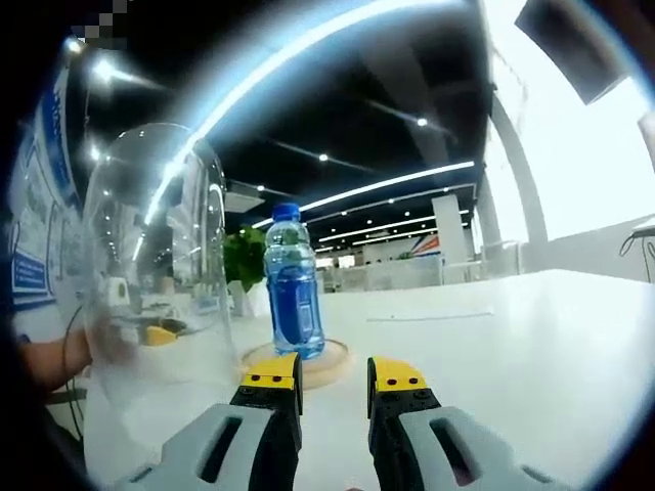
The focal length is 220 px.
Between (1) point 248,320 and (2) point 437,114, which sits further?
(2) point 437,114

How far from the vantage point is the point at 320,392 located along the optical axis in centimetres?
19.0

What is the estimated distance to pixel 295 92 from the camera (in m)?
2.004

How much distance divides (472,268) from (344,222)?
3340 millimetres

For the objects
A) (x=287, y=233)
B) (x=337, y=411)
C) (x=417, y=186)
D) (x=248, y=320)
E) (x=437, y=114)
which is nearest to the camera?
(x=337, y=411)

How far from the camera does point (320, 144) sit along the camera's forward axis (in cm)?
303.9

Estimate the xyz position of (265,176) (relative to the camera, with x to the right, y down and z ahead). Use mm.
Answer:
(-1294, -1359, 3590)

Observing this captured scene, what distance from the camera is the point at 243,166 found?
10.425ft

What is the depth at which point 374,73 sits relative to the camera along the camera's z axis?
1825mm

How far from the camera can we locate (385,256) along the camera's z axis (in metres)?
5.084

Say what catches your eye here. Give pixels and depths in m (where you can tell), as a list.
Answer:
- bottle (294,282): 0.255 m
- cover (153,266)

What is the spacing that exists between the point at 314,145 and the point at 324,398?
11.112 ft

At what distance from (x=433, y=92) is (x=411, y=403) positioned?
3.195m

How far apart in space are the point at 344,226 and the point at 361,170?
172.9 cm

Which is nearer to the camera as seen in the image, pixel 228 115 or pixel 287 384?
pixel 287 384

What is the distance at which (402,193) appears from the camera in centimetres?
477.3

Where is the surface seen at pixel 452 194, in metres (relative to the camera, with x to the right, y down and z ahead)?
(2.872, -1.414, 4.706)

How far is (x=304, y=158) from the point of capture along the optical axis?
10.816ft
